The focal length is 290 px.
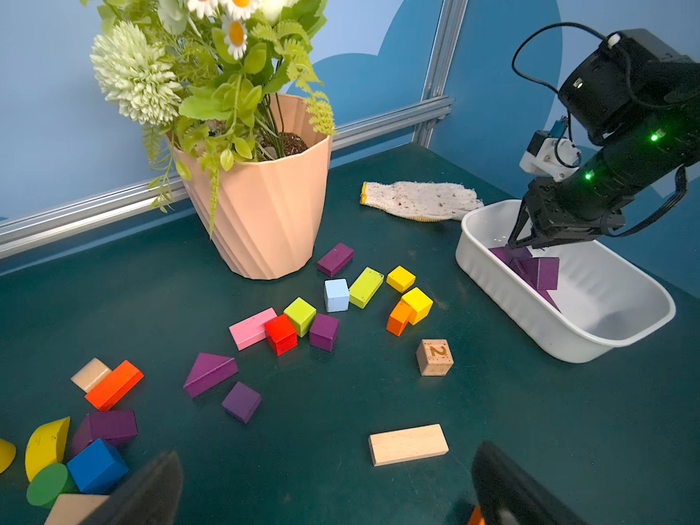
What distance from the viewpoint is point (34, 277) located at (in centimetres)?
37.6

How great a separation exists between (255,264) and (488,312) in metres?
0.33

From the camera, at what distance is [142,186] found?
0.42m

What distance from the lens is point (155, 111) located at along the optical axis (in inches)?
9.16

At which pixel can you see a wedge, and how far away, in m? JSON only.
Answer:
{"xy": [208, 373], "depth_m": 0.294}

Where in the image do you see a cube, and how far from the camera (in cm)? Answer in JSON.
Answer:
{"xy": [324, 331], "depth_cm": 34.1}

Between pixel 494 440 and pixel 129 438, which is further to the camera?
pixel 494 440

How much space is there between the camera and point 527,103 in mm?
609

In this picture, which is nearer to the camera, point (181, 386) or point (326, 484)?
point (326, 484)

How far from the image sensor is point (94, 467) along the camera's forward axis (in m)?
0.22

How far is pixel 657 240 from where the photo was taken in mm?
525

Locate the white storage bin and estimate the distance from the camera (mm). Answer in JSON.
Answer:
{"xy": [565, 350], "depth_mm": 365}

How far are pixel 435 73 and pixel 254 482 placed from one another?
77.5 cm

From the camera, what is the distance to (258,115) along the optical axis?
277mm

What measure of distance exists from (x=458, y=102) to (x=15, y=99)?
75.1 cm

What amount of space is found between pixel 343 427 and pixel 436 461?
97 millimetres

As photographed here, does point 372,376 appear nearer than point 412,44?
Yes

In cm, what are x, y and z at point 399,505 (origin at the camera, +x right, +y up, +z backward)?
(4.5, -20.8, -26.0)

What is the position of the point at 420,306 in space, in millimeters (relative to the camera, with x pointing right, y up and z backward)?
(88, -54, -382)

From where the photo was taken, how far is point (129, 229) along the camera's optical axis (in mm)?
456
